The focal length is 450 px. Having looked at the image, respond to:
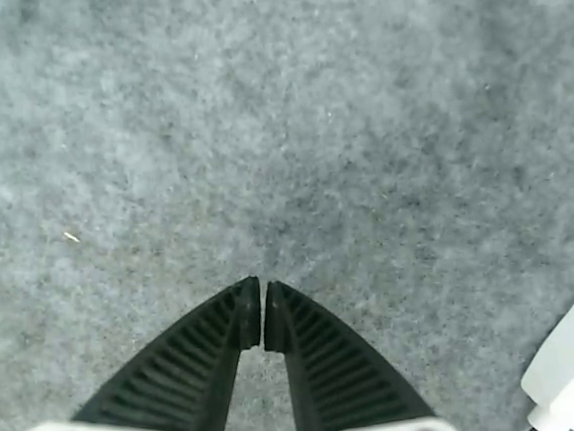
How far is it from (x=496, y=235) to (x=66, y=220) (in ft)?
0.431

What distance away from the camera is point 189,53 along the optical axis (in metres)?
0.124

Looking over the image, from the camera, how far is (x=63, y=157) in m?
0.128

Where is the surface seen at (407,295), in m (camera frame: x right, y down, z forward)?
(0.039, 0.026, 0.144)

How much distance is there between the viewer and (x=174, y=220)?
13.4 cm

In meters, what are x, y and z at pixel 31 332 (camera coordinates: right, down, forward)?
(-0.079, 0.036, 0.139)

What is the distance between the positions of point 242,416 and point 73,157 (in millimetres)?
98

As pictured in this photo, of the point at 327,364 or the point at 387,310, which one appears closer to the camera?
the point at 327,364

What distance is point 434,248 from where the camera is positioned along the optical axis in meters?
0.142

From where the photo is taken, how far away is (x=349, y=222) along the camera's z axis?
0.138 metres

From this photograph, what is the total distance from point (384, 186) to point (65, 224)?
0.096m

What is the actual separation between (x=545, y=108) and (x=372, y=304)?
0.259 feet

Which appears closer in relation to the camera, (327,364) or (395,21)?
(327,364)

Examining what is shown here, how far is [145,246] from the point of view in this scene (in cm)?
13.5

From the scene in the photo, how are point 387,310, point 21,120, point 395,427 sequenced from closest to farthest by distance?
point 395,427 → point 21,120 → point 387,310

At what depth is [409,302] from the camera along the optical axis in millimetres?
145

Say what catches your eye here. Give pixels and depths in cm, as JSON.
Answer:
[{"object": "white block", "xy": [572, 366], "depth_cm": 13.8}]

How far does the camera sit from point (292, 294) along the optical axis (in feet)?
0.397
